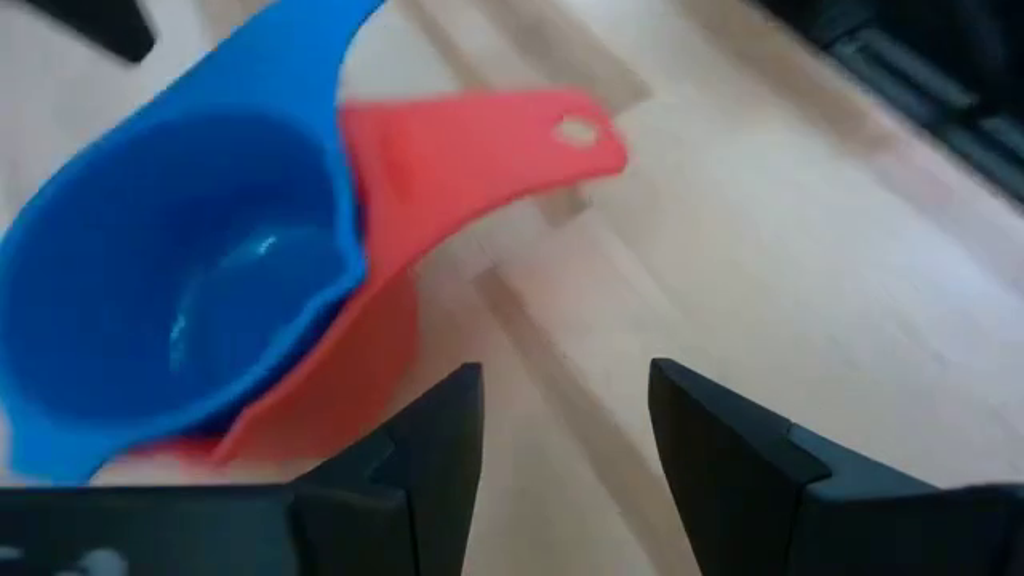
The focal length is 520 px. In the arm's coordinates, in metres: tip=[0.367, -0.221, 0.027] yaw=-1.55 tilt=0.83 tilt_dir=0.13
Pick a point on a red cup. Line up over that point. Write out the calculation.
Red cup: at (338, 338)
Where the gripper would land: (569, 419)
Gap right in the image ≈ -0.041 m
Gap up in the image ≈ 0.003 m
Image right, in the arm's axes = (cos(yaw), sin(yaw)) = (cos(-1.55), sin(-1.55)) = (0.021, -1.000)
Image up, in the arm's axes = (-sin(yaw), cos(yaw)) = (1.000, 0.021)
Move = gap right * image right + gap up * image up = -0.041 * (0.021, -1.000) + 0.003 * (1.000, 0.021) = (0.002, 0.041) m
Goal = tip + move = (0.367, -0.221) + (0.002, 0.041) = (0.369, -0.180) m
Length of the move = sqrt(0.002^2 + 0.041^2) = 0.041 m
Lined up before the move (within 0.02 m)? 0.041 >= 0.02, so no
